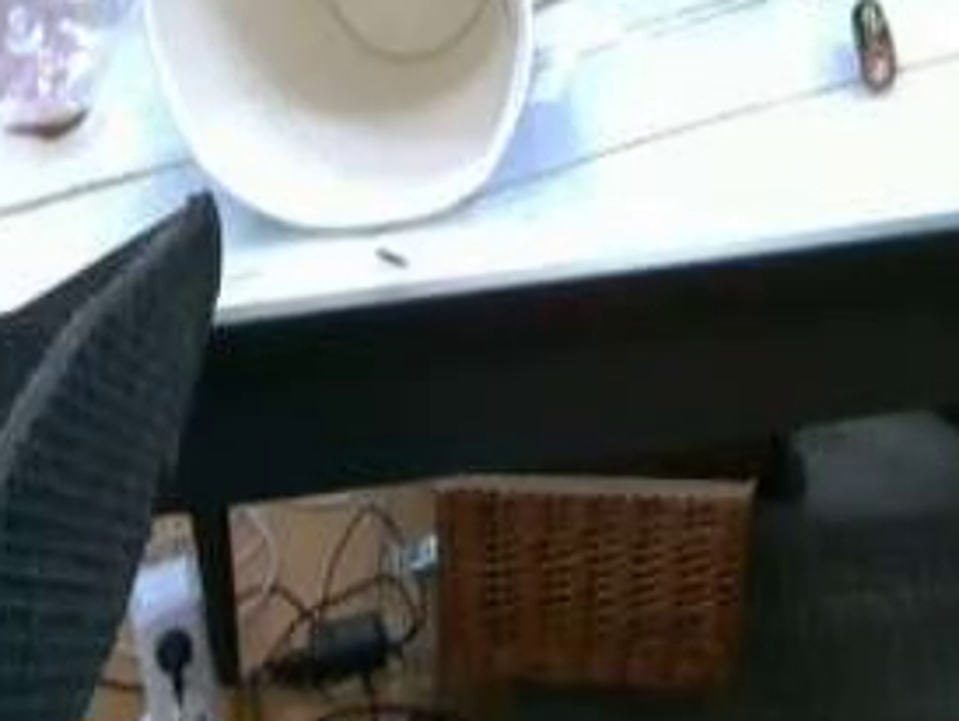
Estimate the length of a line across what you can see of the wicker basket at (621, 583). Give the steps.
Actual span ≈ 29.1 cm
Edge pixels: (444, 579), (744, 586)
Span in the image = √((744 − 444)² + (586 − 579)²) = 300 px
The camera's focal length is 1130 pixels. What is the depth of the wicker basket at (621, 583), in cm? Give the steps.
Distance = focal length × actual span ÷ span in the image = 1130 × 29.1 ÷ 300 = 109.6 cm
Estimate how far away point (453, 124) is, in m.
0.31
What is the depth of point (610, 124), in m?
0.32
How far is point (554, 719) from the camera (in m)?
1.11
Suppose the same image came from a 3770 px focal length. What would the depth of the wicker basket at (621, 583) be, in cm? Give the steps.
Distance = focal length × actual span ÷ span in the image = 3770 × 29.1 ÷ 300 = 365.7 cm
